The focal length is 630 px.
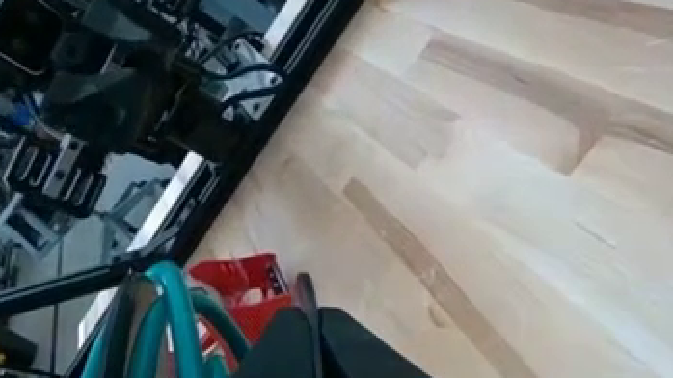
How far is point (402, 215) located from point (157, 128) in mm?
268

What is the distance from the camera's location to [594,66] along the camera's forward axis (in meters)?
0.330

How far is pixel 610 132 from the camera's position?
30.3 cm

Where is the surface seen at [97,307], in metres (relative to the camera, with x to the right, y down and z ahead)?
(-0.298, 0.147, 0.733)

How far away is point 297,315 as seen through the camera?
9.4 cm

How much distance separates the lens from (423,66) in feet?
1.480

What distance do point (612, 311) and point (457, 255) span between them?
0.093m

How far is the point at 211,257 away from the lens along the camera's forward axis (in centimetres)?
57.8

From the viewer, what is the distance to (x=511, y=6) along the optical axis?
1.332 feet

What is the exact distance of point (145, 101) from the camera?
0.349 meters

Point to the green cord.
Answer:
(149, 361)

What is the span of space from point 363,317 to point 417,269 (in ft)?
0.150

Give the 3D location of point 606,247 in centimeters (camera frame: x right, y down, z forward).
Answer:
(11.3, 2.5, 27.5)

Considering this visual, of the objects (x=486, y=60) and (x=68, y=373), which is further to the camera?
(x=68, y=373)

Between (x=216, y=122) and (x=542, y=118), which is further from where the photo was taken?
(x=216, y=122)

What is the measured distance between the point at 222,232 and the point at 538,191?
342 millimetres

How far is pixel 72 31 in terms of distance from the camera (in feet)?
1.220
